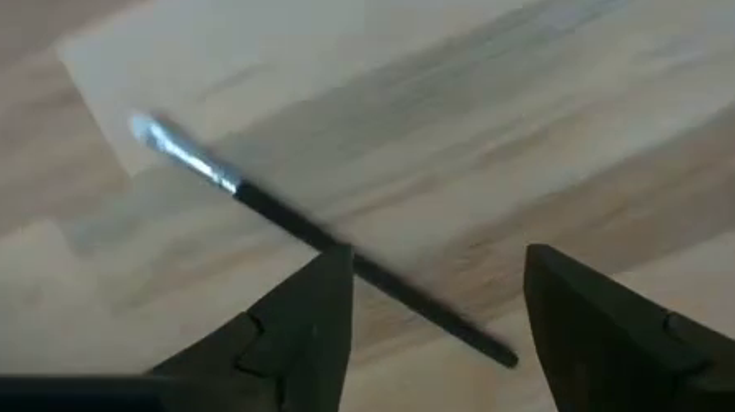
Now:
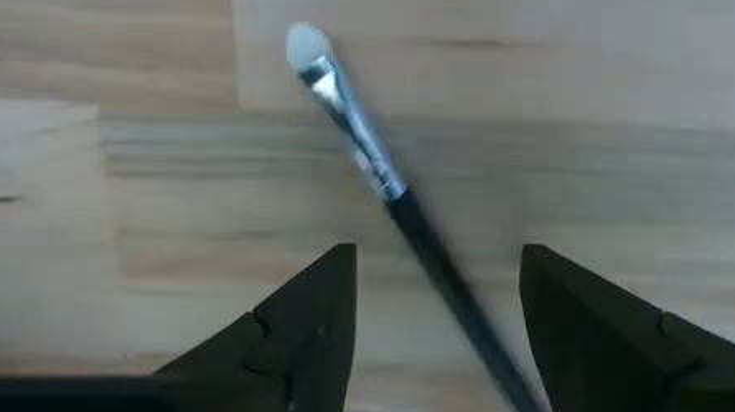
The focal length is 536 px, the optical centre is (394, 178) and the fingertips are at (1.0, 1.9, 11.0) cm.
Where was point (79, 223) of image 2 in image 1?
[78, 291]
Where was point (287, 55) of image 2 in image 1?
[135, 136]
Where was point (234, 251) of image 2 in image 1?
[181, 267]
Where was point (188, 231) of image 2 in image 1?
[144, 268]
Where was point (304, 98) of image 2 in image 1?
[161, 158]
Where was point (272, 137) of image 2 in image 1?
[157, 189]
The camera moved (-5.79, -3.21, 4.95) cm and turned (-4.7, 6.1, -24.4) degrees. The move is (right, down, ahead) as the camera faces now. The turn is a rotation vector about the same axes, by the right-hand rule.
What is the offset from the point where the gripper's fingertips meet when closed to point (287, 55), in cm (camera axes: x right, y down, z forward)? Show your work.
Match in image 1: (135, 136)
Lens distortion: small
With the camera's turn undone = (135, 136) rotated by (4.7, -6.1, 24.4) degrees = (111, -35)
Parallax in x = 111 − 287 = -176 px
Pixels from centre = 111 − 394 = -283 px
Depth = (focal length × move right − pixels from centre × move ahead) ÷ parallax = (536 × (-5.79) − (-283) × 4.95) ÷ (-176) = (-3103.44 − (-1400.85)) ÷ (-176) = -1702.59 ÷ (-176) = 9.7 cm
Right of the camera = (x − centre x) × depth ÷ focal length = (287 − 394) × 9.7 ÷ 536 = -1.9 cm
Down from the camera = (y − centre y) × depth ÷ focal length = (55 − 178) × 9.7 ÷ 536 = -2.2 cm
From the fingertips = (right, down, depth) − fingertips = (-1.9, -2.2, 9.7) − (1.0, 1.9, 11.0) = (-2.9, -4.1, -1.3) cm
Between the fingers? no
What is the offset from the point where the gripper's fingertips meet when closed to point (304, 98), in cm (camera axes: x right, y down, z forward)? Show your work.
Match in image 1: (161, 158)
Lens distortion: small
With the camera's turn undone = (161, 158) rotated by (4.7, -6.1, 24.4) degrees = (129, -1)
Parallax in x = 129 − 304 = -175 px
Pixels from centre = 129 − 394 = -265 px
Depth = (focal length × move right − pixels from centre × move ahead) ÷ parallax = (536 × (-5.79) − (-265) × 4.95) ÷ (-175) = (-3103.44 − (-1311.75)) ÷ (-175) = -1791.69 ÷ (-175) = 10.2 cm
Right of the camera = (x − centre x) × depth ÷ focal length = (304 − 394) × 10.2 ÷ 536 = -1.7 cm
Down from the camera = (y − centre y) × depth ÷ focal length = (98 − 178) × 10.2 ÷ 536 = -1.5 cm
From the fingertips = (right, down, depth) − fingertips = (-1.7, -1.5, 10.2) − (1.0, 1.9, 11.0) = (-2.7, -3.4, -0.8) cm
Between the fingers? no
